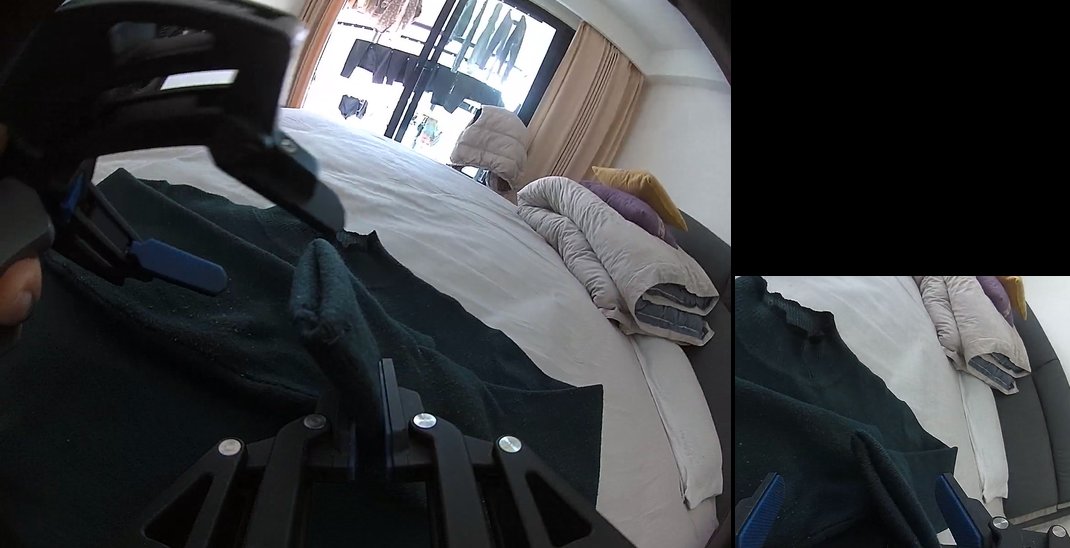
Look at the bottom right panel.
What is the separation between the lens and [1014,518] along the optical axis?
1.17 meters

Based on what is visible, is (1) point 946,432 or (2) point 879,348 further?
(1) point 946,432

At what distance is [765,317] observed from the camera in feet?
0.46

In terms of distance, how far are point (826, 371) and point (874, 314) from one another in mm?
218

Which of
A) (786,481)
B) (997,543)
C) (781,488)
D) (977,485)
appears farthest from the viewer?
(977,485)

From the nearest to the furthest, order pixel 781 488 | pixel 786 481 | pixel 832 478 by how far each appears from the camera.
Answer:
1. pixel 781 488
2. pixel 786 481
3. pixel 832 478

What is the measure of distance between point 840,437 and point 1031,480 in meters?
1.38

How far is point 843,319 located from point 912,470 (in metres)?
0.21

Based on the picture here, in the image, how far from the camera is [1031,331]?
53.98 inches

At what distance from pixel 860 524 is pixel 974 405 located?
928 millimetres

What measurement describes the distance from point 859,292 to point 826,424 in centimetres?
28.2

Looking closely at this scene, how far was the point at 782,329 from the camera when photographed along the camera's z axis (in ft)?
0.51

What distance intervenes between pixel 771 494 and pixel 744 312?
0.13 meters

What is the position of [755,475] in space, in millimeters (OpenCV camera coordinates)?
(-84, 37, 108)

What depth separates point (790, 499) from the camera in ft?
0.42

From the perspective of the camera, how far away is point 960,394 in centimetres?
95.2

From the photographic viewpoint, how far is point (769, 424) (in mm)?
124

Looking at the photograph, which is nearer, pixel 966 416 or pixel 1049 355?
pixel 966 416

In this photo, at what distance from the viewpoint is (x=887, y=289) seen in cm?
49.1

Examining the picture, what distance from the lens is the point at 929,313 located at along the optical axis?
943 millimetres

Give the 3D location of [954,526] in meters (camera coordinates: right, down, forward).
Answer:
(0.025, 0.049, 0.088)

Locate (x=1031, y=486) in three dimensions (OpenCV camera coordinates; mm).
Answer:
(806, 437, 1177)

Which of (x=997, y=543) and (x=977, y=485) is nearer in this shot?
(x=997, y=543)
